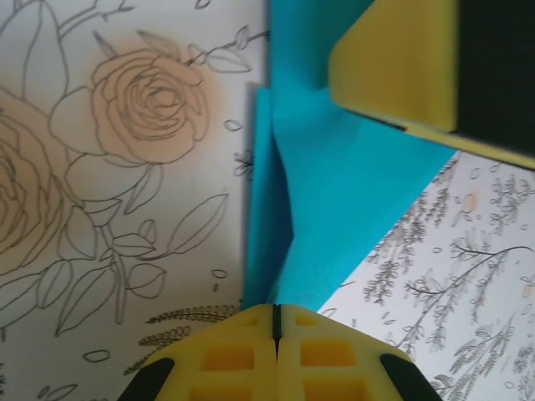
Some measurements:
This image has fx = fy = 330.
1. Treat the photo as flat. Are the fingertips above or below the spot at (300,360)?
above
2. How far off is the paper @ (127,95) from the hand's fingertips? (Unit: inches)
2.8 inches
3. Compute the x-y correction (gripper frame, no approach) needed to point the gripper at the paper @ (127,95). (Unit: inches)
left 1.3 inches, up 2.4 inches
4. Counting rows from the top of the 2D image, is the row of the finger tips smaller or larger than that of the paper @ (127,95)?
larger
